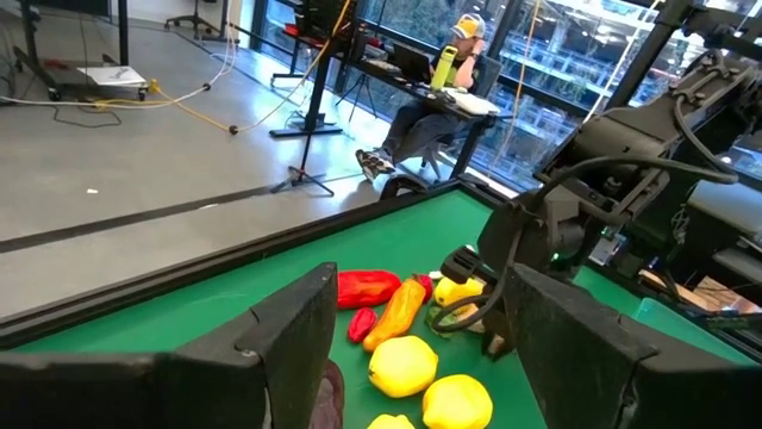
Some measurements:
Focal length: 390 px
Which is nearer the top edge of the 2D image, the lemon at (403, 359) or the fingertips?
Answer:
The fingertips are nearer the top of the 2D image than the lemon at (403, 359).
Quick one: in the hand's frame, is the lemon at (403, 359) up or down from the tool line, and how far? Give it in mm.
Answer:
The gripper's vertical error to the lemon at (403, 359), expressed in its own frame, is 178 millimeters down.
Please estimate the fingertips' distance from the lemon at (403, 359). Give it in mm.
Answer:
Measured at the fingertips, my distance to the lemon at (403, 359) is 254 millimeters.
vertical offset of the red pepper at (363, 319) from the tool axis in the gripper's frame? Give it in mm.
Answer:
For the arm to point straight at the red pepper at (363, 319), its up/down shift in the gripper's own frame is 179 millimeters down.
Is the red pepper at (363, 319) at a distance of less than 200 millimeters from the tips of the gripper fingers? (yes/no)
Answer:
No
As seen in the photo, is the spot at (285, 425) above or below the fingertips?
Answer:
The spot at (285, 425) appears below the fingertips in the photo.
